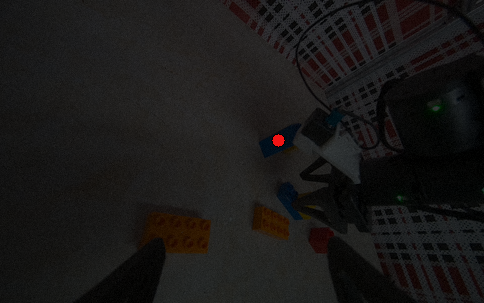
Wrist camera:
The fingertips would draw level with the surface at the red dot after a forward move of 214 millimetres.
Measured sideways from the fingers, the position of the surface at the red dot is 61 millimetres to the right.
